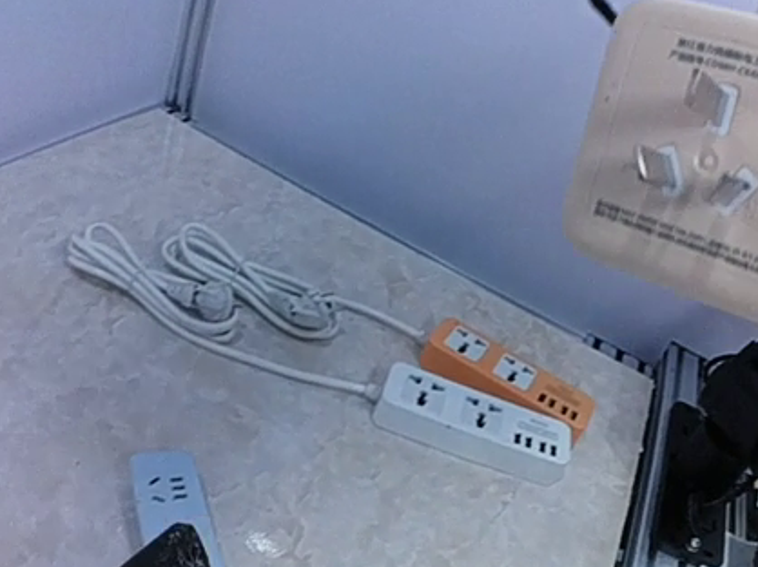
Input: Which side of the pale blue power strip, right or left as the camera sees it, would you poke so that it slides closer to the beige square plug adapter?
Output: Left.
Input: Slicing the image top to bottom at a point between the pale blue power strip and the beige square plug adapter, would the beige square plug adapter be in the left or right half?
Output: Right.
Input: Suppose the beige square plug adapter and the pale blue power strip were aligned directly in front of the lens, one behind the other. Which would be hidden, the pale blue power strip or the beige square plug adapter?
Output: The pale blue power strip.
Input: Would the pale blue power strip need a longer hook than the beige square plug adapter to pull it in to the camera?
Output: Yes.
